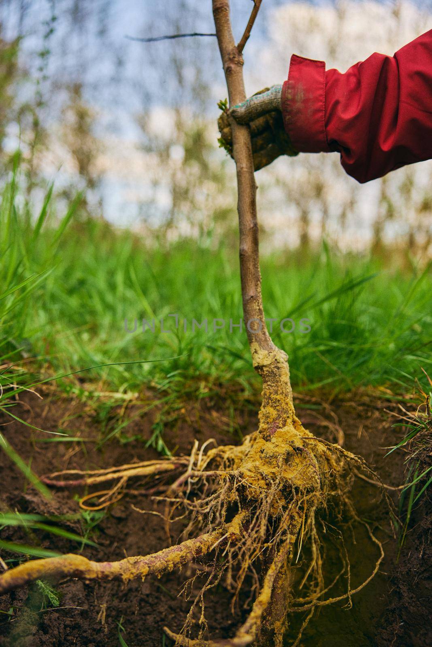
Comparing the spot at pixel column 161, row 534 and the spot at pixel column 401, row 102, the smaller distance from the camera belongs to the spot at pixel column 401, row 102.
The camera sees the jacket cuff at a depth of 57.8 cm.
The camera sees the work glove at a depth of 62.5 cm.
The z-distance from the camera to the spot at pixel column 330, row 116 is 58.3 cm.
